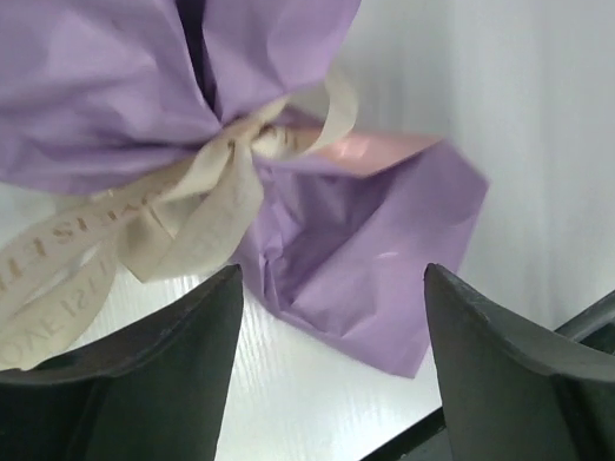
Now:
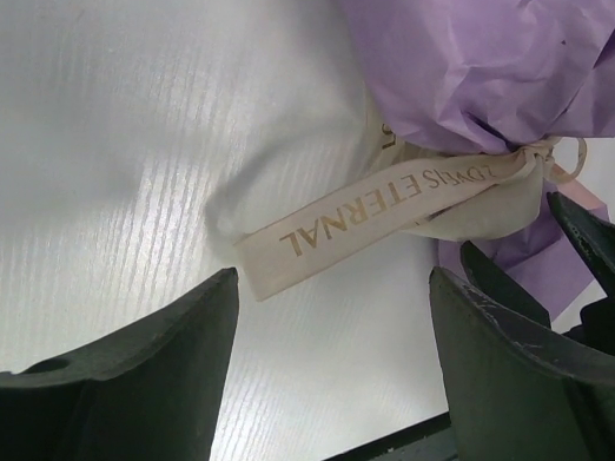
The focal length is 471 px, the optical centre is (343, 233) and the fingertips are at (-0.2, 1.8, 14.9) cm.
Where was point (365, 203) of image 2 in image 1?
out of view
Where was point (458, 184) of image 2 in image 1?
[109, 224]
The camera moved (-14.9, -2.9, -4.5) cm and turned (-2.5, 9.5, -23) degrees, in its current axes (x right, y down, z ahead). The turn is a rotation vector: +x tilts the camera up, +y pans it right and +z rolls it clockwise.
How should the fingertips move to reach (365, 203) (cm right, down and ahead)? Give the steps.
In image 1: out of view, so can't triangulate
Depth by eye ≈ 18.0 cm
Right of the camera = (x − centre x) × depth ÷ focal length = (365 − 343) × 18.0 ÷ 471 = 0.8 cm
Down from the camera = (y − centre y) × depth ÷ focal length = (203 − 233) × 18.0 ÷ 471 = -1.1 cm
Offset = (right, down, depth) − fingertips = (0.8, -1.1, 18.0) − (-0.2, 1.8, 14.9) = (1.0, -2.9, 3.1) cm
Between the fingers? no
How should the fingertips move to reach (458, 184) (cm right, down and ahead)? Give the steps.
In image 1: (109, 224)
Lens distortion: small
With the camera's turn undone = (109, 224) rotated by (2.5, -9.5, 23) degrees = (32, 85)
Disparity in x = 32 − 458 = -426 px
Pixels from centre = 32 − 343 = -311 px
Depth = (focal length × move right − pixels from centre × move ahead) ÷ disparity = (471 × (-14.9) − (-311) × (-4.5)) ÷ (-426) = (-7017.9 − 1399.5) ÷ (-426) = -8417.4 ÷ (-426) = 19.8 cm
Right of the camera = (x − centre x) × depth ÷ focal length = (458 − 343) × 19.8 ÷ 471 = 4.8 cm
Down from the camera = (y − centre y) × depth ÷ focal length = (184 − 233) × 19.8 ÷ 471 = -2.1 cm
Offset = (right, down, depth) − fingertips = (4.8, -2.1, 19.8) − (-0.2, 1.8, 14.9) = (5.0, -3.9, 4.9) cm
Between the fingers? no
